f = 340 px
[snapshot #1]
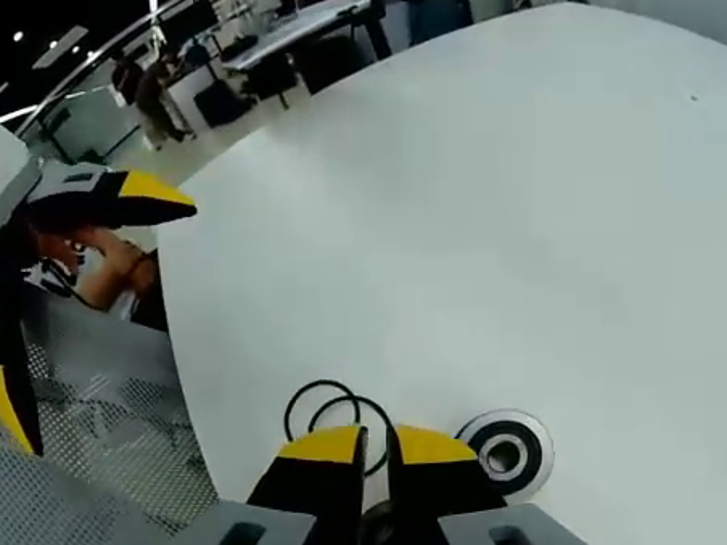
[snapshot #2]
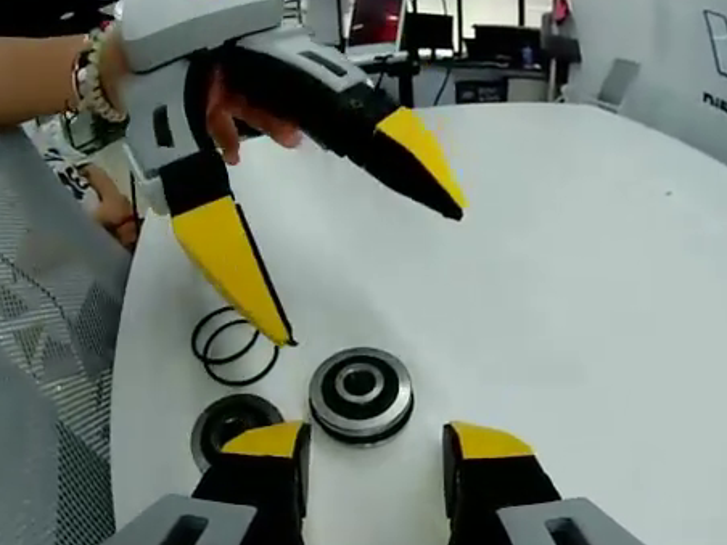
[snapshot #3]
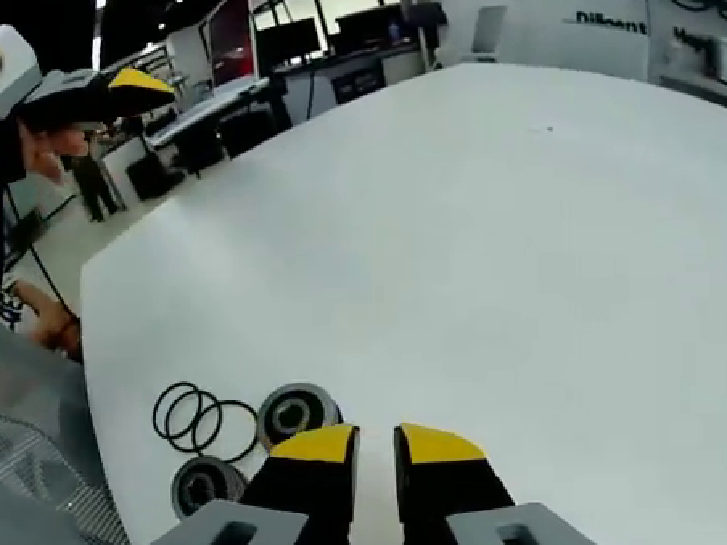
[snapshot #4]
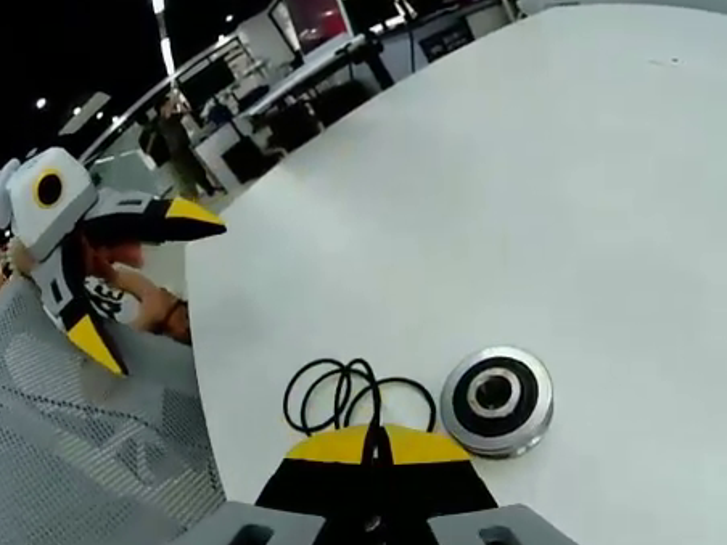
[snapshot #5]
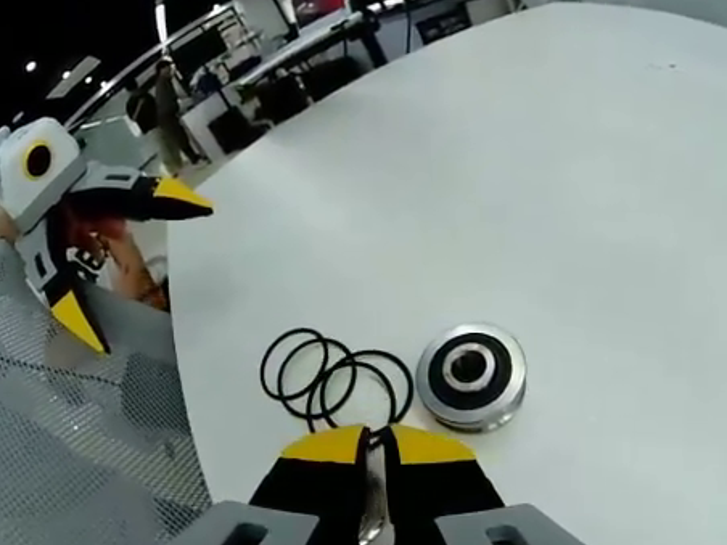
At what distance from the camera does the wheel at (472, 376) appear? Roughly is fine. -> 12 centimetres
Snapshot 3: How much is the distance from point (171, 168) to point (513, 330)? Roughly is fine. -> 349 centimetres
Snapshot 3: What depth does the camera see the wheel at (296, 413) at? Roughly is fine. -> 15 centimetres
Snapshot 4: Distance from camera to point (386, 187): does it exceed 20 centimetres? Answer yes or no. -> yes
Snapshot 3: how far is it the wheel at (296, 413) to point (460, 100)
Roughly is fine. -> 60 centimetres
